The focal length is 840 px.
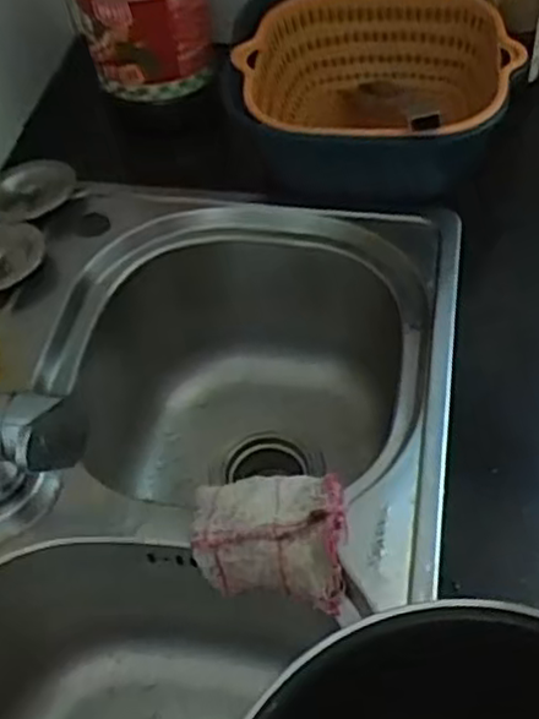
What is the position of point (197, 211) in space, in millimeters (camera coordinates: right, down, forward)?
(-58, -125, 757)

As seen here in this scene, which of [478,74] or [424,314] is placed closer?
[424,314]

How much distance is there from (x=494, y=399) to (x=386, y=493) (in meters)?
0.116

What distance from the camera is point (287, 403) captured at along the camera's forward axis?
2.719ft

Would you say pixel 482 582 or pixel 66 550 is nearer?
pixel 482 582

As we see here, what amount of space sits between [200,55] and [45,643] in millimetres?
517

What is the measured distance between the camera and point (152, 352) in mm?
836

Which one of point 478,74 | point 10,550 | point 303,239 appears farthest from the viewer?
point 478,74

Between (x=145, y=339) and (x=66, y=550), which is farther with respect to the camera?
(x=145, y=339)

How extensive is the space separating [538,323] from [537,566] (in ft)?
0.727

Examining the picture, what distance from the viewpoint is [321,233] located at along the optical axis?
0.749 m

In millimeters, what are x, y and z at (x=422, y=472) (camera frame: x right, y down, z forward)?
(108, 80, 581)

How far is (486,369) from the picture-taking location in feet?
2.064

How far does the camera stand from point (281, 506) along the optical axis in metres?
0.573

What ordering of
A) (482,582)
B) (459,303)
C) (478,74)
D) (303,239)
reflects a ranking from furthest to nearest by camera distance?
(478,74)
(303,239)
(459,303)
(482,582)

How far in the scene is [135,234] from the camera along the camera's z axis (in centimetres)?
72.2

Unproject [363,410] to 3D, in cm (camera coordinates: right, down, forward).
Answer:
(9.3, 5.1, 81.1)

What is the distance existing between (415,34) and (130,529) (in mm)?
536

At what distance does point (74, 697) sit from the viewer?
26.65 inches

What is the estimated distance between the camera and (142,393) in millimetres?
854

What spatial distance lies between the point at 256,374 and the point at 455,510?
323 mm

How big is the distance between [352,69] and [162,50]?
0.181 meters

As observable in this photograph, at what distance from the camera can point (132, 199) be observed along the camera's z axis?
76.6 centimetres
